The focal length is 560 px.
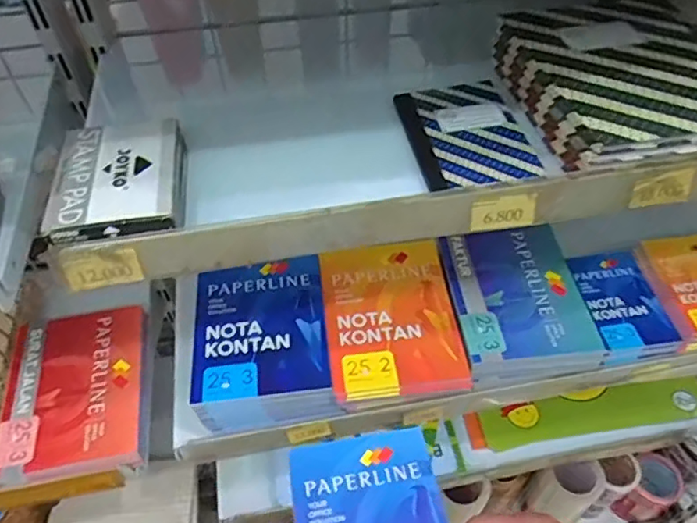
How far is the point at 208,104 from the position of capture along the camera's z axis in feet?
2.561

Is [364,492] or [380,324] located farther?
[380,324]

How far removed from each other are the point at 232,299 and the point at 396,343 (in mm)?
217

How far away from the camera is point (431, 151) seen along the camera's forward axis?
48.1cm

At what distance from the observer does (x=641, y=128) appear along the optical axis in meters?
0.426

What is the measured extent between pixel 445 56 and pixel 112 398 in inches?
26.19

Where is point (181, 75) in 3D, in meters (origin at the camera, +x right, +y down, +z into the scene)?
(-0.276, -0.308, 0.934)

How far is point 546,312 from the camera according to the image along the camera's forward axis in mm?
705

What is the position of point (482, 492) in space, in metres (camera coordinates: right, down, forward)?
(0.249, 0.428, 1.046)

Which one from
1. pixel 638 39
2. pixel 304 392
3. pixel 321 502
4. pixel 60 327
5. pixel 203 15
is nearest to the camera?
pixel 321 502

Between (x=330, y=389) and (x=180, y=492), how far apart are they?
16.00 inches

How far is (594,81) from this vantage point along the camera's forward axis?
46.9 cm

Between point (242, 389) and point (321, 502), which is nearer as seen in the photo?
point (321, 502)

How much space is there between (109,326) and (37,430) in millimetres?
149

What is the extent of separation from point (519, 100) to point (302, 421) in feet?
1.408

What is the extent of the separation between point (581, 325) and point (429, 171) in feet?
1.157

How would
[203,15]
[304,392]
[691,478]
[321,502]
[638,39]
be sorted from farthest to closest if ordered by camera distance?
[691,478], [203,15], [304,392], [638,39], [321,502]

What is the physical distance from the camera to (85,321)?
752 mm

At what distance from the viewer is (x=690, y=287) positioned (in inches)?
30.07

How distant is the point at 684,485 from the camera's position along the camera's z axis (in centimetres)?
119.7

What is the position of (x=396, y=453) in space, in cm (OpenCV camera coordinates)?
(3.7, 14.9, 43.7)

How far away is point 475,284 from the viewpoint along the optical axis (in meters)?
0.728

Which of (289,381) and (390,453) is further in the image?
(289,381)
